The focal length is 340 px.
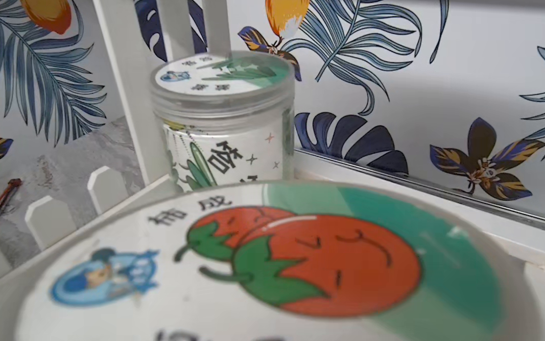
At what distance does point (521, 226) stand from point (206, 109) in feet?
0.67

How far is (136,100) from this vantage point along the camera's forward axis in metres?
0.22

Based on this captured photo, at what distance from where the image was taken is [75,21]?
25.35 inches

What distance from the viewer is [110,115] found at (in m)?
0.73

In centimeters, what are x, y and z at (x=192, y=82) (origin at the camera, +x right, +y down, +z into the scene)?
(-4.2, -4.2, 18.9)

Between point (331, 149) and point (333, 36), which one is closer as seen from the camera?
point (333, 36)

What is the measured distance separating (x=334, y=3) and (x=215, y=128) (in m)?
0.38

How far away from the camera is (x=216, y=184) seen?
19.7 cm

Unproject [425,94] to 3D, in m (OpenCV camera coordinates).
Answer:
(0.207, -0.093, 0.469)

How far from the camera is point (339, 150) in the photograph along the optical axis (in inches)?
22.72

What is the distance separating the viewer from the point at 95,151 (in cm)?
58.7

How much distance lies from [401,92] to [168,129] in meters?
0.39

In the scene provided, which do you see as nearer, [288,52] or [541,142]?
[541,142]

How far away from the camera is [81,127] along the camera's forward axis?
68.6cm

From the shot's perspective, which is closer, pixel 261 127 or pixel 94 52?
pixel 261 127

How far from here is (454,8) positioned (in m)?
0.41

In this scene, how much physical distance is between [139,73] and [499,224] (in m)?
0.24

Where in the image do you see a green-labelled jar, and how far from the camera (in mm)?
[225, 122], 180 mm
